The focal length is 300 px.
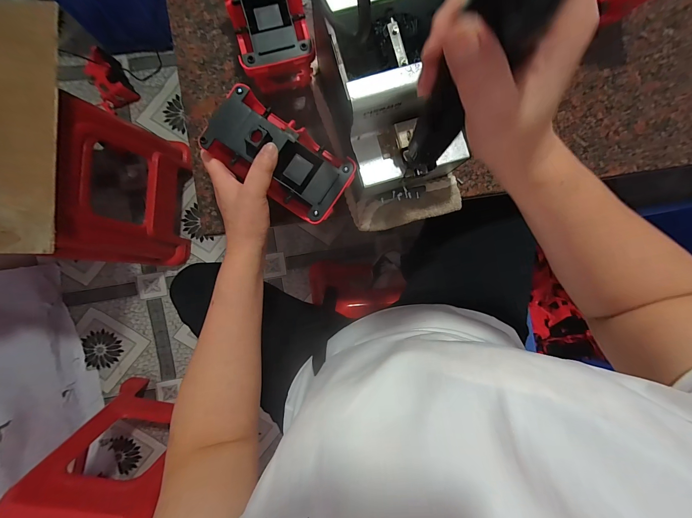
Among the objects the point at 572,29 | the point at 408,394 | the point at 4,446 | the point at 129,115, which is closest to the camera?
the point at 572,29

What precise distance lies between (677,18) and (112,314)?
1521mm

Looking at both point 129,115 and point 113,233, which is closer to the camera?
point 113,233

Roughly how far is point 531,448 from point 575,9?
0.687 ft

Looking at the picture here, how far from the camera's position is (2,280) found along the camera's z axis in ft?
2.827

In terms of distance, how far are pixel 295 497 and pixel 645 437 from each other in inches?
7.06

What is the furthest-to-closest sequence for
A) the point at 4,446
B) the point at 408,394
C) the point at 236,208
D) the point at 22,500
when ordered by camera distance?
the point at 4,446
the point at 22,500
the point at 236,208
the point at 408,394

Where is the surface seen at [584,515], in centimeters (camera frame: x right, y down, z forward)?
(10.3, 11.1, 13.1)

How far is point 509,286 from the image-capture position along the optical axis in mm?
445

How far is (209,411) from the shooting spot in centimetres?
29.0

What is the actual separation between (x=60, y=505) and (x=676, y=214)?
1624mm

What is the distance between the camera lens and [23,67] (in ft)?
1.533

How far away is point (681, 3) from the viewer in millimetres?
413

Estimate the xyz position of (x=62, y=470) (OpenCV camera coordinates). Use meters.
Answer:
(-0.668, 0.499, 0.711)

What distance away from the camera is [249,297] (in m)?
0.316

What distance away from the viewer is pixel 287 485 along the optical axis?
0.175 meters

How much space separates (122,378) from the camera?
1.068 meters

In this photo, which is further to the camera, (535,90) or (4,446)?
(4,446)

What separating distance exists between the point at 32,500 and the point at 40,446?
356 millimetres

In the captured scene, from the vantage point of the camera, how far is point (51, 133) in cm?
50.3

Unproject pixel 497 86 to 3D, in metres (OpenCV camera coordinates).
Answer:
(0.068, -0.077, 0.135)

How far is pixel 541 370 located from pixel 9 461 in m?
1.295

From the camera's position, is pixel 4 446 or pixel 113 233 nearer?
pixel 113 233
